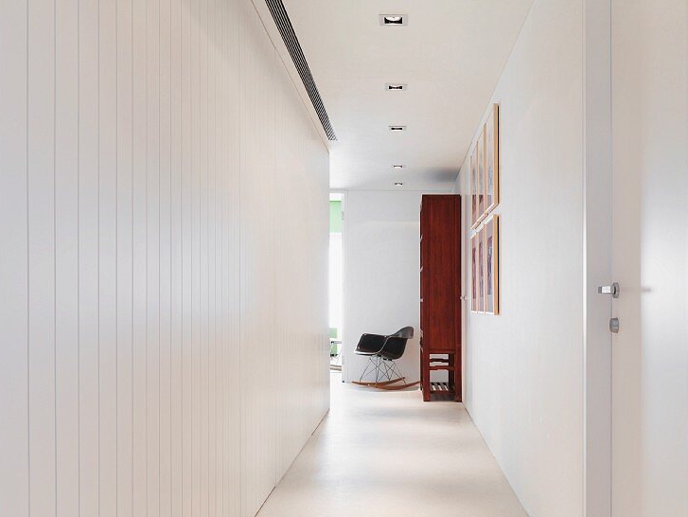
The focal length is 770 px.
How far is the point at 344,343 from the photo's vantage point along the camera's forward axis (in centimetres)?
1108

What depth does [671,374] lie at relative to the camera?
204 cm

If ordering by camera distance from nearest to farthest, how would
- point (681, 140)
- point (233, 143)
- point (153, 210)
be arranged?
point (681, 140) < point (153, 210) < point (233, 143)

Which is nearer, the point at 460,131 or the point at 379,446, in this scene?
the point at 379,446

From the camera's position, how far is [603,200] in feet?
8.97

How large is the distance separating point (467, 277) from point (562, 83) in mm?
5103

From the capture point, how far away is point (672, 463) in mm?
2006

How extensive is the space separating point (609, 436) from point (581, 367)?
27 centimetres

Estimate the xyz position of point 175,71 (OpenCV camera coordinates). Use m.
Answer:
(-0.56, -0.63, 2.68)

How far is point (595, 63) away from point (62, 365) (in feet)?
6.86

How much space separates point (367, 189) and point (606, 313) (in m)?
8.51

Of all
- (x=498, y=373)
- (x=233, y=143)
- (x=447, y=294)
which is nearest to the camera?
(x=233, y=143)

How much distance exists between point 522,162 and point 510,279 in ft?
2.82

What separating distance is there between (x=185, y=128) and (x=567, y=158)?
59.8 inches

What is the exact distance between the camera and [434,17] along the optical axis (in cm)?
440

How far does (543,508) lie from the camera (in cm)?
355

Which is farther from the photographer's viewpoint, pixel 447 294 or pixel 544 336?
pixel 447 294

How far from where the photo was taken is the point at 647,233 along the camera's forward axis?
2.27 meters

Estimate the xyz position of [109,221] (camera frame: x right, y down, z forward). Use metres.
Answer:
(-0.61, -0.10, 2.06)

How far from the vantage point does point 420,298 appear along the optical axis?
10024 millimetres

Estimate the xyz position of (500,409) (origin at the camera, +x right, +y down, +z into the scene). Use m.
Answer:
(1.10, 1.06, 5.29)

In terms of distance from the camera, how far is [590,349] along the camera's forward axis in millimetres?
2696

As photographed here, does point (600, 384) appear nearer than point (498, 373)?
Yes
